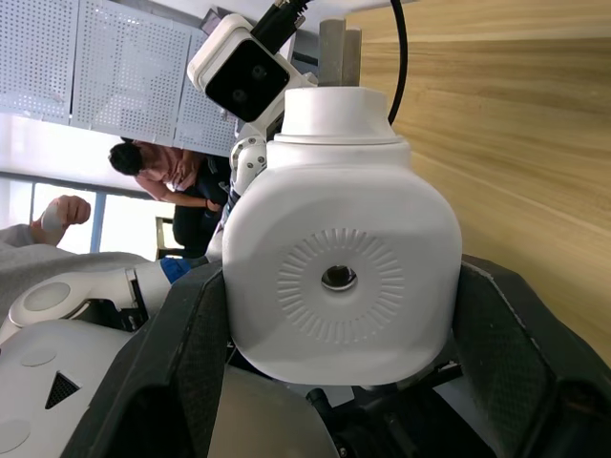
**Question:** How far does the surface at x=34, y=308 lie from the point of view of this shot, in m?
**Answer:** Roughly 0.308 meters from the viewpoint.

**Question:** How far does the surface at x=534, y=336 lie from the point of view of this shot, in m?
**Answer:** Roughly 0.061 meters from the viewpoint.

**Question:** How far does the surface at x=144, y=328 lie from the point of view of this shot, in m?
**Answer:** Roughly 0.068 meters from the viewpoint.

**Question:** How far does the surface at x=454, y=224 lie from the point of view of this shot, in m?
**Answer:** Roughly 0.084 meters from the viewpoint.

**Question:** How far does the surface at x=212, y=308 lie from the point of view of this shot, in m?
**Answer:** Roughly 0.081 meters from the viewpoint.

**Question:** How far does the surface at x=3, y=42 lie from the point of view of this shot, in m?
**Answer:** Roughly 1.189 meters from the viewpoint.

